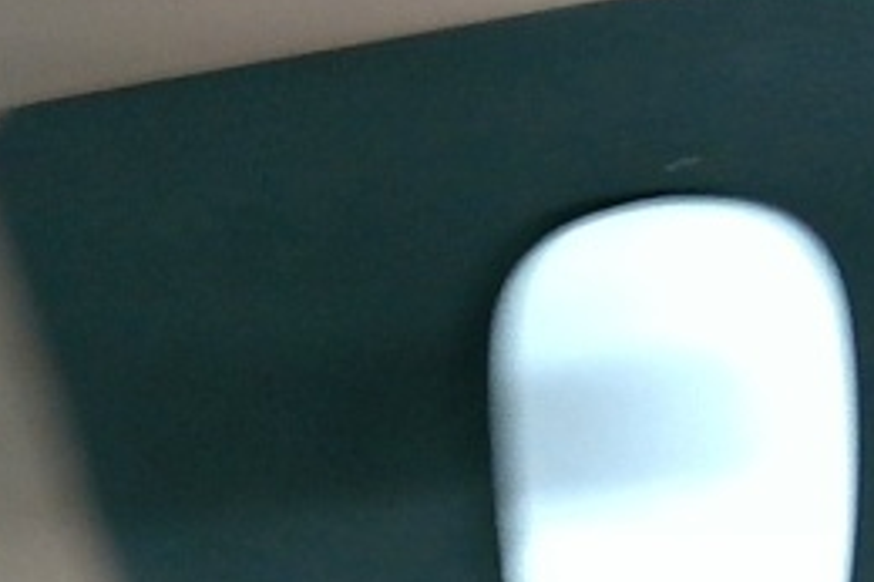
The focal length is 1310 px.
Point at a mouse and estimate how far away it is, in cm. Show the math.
Location: (677, 479)
Opposite edges: (495, 483), (855, 470)
Span in the image = sqrt((855 - 495)^2 + (483 - 470)^2) = 360 px
True span ≈ 6.3 cm
Distance from the camera = focal length * true span / span in the image = 1310 * 6.3 / 360 = 22.9 cm
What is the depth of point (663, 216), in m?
0.21
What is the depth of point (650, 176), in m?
0.22
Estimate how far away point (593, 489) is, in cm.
22.3
